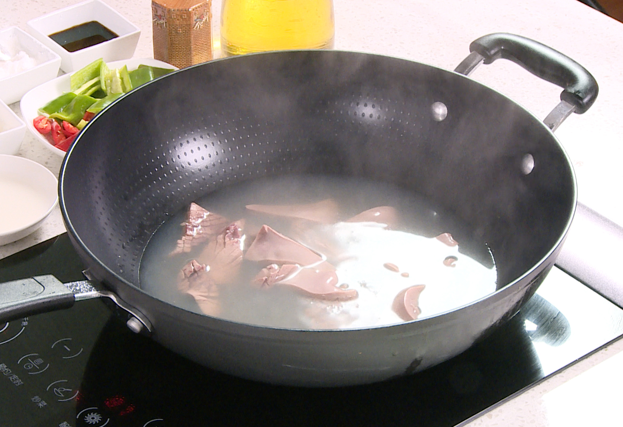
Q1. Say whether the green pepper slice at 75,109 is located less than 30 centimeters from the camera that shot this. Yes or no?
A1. No.

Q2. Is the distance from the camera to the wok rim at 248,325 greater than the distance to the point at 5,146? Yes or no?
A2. No.

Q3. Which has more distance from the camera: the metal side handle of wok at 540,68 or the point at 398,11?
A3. It would be the point at 398,11.

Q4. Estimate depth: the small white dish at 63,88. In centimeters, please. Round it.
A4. Roughly 81 centimeters from the viewpoint.

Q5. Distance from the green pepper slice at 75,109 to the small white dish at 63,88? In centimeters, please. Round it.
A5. Just about 4 centimeters.

